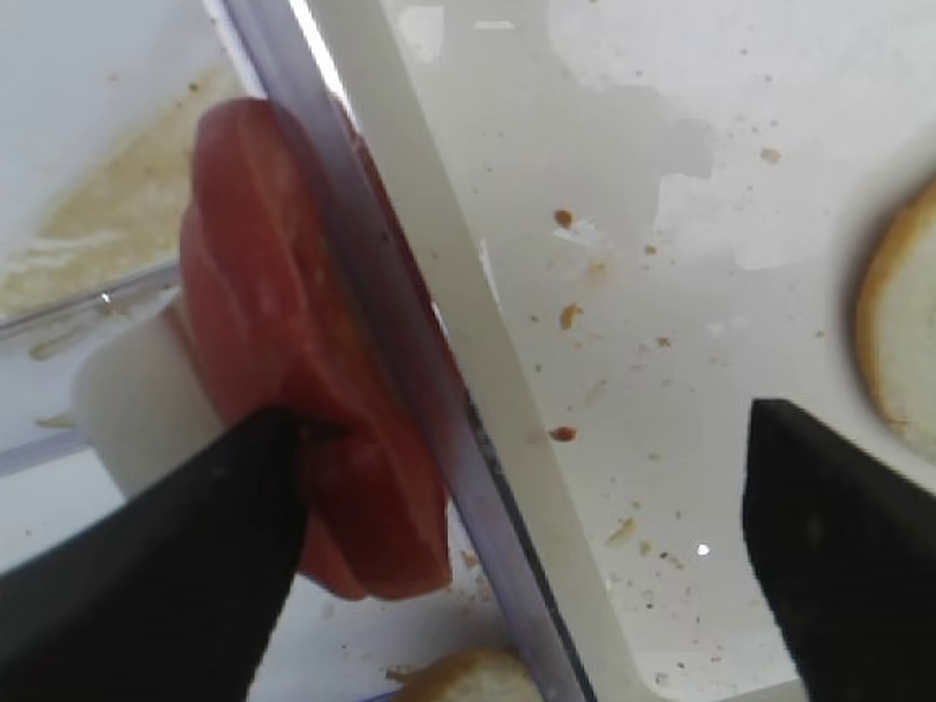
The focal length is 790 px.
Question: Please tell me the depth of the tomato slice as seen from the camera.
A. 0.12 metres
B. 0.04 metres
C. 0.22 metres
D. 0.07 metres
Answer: A

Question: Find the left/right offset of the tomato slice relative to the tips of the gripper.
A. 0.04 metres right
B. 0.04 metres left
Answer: B

